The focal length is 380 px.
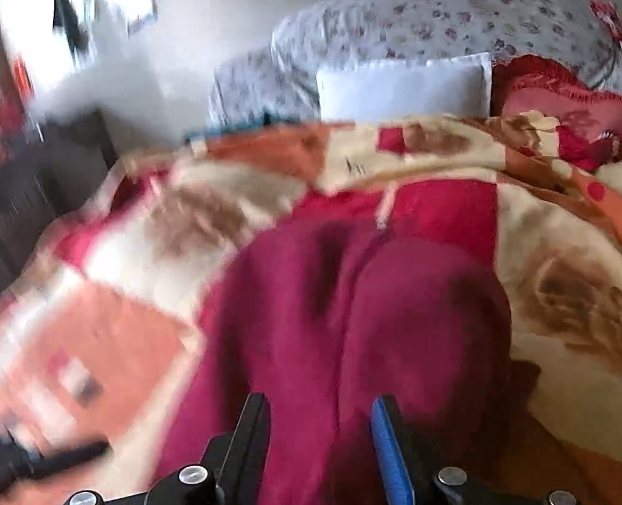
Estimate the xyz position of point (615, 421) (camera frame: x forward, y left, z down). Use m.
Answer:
(0.169, -0.205, 0.103)

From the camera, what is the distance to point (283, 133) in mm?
598

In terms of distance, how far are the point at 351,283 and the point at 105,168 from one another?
202.7cm

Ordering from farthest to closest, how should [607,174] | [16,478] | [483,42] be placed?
[483,42], [607,174], [16,478]

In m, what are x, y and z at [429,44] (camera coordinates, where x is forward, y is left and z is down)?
(0.748, -0.267, -0.495)

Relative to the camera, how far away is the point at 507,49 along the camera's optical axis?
67.4 cm

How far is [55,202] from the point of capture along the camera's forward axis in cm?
213.2

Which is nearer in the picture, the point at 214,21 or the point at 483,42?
the point at 483,42

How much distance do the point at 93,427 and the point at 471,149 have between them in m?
0.541

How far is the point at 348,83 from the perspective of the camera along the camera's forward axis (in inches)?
31.46

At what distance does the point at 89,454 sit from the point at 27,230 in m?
2.459

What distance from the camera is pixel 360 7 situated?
79.3cm

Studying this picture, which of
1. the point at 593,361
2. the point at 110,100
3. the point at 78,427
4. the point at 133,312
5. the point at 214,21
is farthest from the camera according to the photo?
the point at 110,100

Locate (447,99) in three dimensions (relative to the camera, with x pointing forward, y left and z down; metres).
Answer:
(0.687, -0.273, -0.321)

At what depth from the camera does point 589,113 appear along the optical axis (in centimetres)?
56.4

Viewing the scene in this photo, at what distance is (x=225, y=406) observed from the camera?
0.182 m

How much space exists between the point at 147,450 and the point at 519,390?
276 mm

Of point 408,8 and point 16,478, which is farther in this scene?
point 408,8

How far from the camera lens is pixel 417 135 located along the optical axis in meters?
0.486

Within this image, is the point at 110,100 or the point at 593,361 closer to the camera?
the point at 593,361

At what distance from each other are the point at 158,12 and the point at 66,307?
4.564 ft

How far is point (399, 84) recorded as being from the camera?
2.379ft

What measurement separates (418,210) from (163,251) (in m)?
0.289
